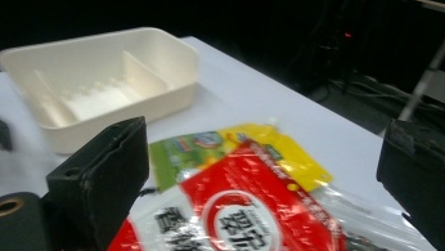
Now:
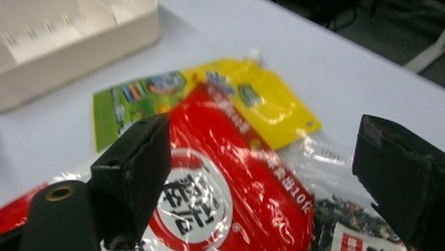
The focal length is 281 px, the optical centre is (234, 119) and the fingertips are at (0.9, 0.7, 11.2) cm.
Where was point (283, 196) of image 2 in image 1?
[319, 225]
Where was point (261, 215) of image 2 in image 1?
[303, 239]
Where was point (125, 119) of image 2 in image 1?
[179, 165]
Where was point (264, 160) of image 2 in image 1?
[299, 198]
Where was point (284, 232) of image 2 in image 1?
out of view
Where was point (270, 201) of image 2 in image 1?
[309, 229]
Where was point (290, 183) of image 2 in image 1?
[321, 216]
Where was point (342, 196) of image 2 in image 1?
[354, 232]
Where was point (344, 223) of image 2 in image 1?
out of view
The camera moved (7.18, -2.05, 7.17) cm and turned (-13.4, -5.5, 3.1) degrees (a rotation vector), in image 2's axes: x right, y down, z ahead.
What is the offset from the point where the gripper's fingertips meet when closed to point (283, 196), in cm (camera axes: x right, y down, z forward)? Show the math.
Match in image 1: (319, 225)
Lens distortion: small
Corrected for the turn = (319, 225) rotated by (13.4, 5.5, -3.1) degrees = (348, 152)
Shift in x = 348 − 283 = 65 px
Pixels from centre = 348 − 234 = 114 px
Depth = (focal length × move right − pixels from centre × move ahead) / shift = (281 × 7.18 − 114 × 7.17) / 65 = (2017.58 − 817.38) / 65 = 1200.2 / 65 = 18.5 cm
Right of the camera = (x − centre x) × depth / focal length = (283 − 234) × 18.5 / 281 = 3.2 cm
Down from the camera = (y − centre y) × depth / focal length = (196 − 119) × 18.5 / 281 = 5.1 cm
Offset = (right, down, depth) − fingertips = (3.2, 5.1, 18.5) − (0.9, 0.7, 11.2) = (2.3, 4.4, 7.3) cm
If I closed now, would that point be between the fingertips? no
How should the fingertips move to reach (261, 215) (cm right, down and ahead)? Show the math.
Match in image 1: (303, 239)
Lens distortion: small
Corrected for the turn = (303, 239) rotated by (13.4, 5.5, -3.1) degrees = (331, 165)
Shift in x = 331 − 261 = 70 px
Pixels from centre = 331 − 234 = 97 px
Depth = (focal length × move right − pixels from centre × move ahead) / shift = (281 × 7.18 − 97 × 7.17) / 70 = (2017.58 − 695.49) / 70 = 1322.09 / 70 = 18.9 cm
Right of the camera = (x − centre x) × depth / focal length = (261 − 234) × 18.9 / 281 = 1.8 cm
Down from the camera = (y − centre y) × depth / focal length = (215 − 119) × 18.9 / 281 = 6.5 cm
Offset = (right, down, depth) − fingertips = (1.8, 6.5, 18.9) − (0.9, 0.7, 11.2) = (0.9, 5.8, 7.7) cm
If I closed now, would that point be between the fingertips? no
